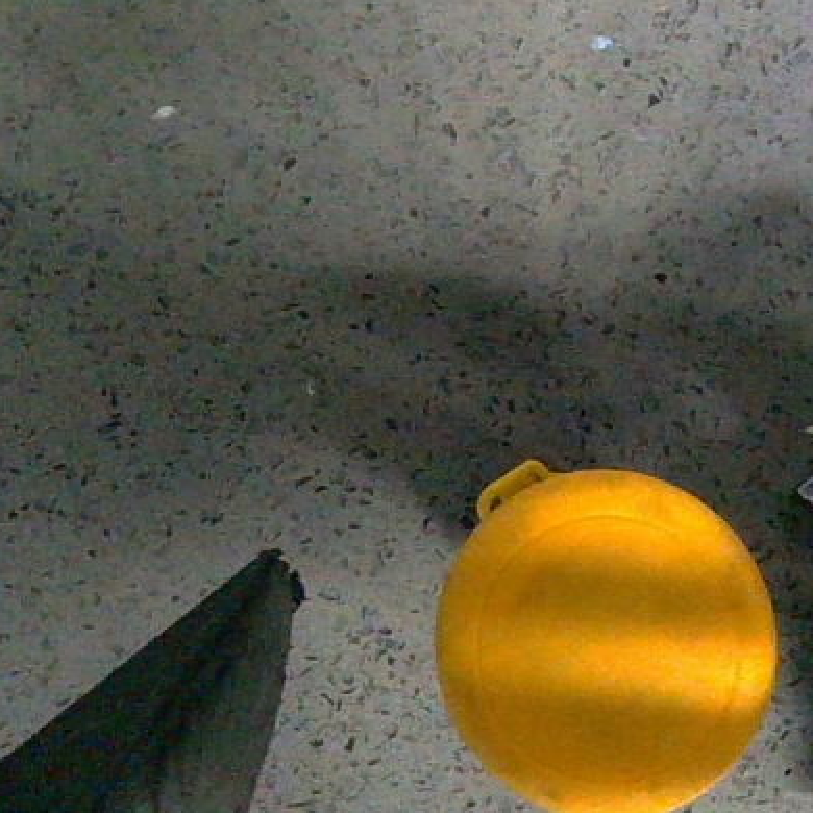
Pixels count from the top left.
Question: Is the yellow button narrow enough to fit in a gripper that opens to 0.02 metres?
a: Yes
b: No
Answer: b

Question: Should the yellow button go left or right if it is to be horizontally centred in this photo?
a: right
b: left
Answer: b

